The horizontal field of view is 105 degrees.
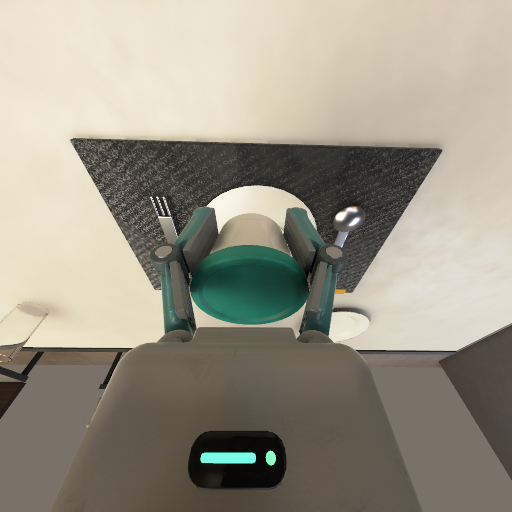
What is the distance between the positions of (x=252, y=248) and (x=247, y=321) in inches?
2.57

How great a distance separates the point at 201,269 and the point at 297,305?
63 mm

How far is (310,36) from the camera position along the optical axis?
167mm

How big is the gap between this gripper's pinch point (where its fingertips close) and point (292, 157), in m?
0.141

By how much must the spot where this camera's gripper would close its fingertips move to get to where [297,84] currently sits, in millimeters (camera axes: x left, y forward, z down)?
(-44, 53, -148)

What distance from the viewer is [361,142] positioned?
22.3 centimetres

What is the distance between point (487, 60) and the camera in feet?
0.581

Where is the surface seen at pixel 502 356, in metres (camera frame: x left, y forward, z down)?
(-2.825, 2.236, 1.152)

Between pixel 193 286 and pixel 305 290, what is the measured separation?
0.063 metres

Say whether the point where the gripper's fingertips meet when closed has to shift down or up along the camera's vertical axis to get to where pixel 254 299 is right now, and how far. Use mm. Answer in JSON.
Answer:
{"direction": "down", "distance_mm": 45}

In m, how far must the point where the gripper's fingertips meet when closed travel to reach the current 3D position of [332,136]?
0.169

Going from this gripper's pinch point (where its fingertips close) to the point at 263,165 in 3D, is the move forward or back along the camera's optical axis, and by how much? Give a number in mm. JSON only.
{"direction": "forward", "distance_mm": 98}

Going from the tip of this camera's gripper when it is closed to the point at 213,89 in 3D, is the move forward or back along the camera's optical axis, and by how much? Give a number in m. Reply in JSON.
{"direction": "forward", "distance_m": 0.056}

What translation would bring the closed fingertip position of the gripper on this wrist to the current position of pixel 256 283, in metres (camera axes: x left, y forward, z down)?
(-0.004, -0.026, 0.034)

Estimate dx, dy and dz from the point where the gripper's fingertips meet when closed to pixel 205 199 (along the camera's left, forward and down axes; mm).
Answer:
(65, 129, -58)

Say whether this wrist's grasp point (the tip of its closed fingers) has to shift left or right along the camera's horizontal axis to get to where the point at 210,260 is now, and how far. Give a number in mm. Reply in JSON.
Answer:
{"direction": "left", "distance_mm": 19}

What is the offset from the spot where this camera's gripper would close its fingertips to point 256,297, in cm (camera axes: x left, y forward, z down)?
(-0.4, -1.6, 4.3)

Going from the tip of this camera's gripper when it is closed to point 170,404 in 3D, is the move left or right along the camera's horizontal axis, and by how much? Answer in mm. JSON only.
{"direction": "left", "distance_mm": 16}

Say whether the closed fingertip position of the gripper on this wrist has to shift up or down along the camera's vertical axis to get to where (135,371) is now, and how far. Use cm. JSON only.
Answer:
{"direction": "down", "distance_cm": 4.7}

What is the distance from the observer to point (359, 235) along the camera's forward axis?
0.308 metres
